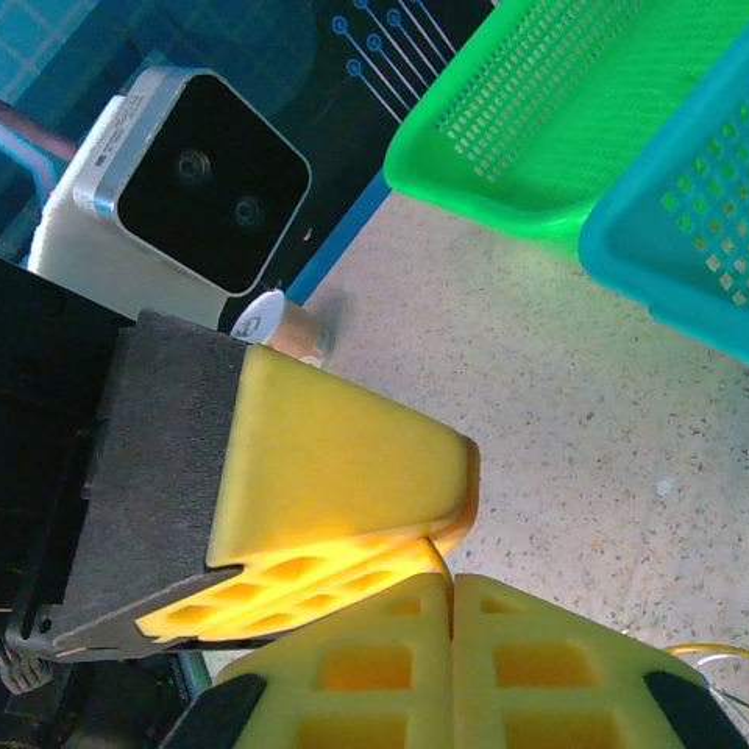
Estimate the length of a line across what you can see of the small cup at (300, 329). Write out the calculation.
Real size: about 8.5 cm
Endpoints: (245, 310), (332, 341)
Size in pixels = sqrt((332 - 245)^2 + (341 - 310)^2) = 92 px
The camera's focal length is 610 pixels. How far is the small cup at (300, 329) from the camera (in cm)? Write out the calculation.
Distance from the camera = focal length * real size / size in pixels = 610 * 8.5 / 92 = 56.4 cm
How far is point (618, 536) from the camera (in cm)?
30.1
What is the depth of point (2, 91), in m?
0.521
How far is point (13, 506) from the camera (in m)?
0.111
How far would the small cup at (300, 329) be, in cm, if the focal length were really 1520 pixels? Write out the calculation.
Distance from the camera = focal length * real size / size in pixels = 1520 * 8.5 / 92 = 140.4 cm
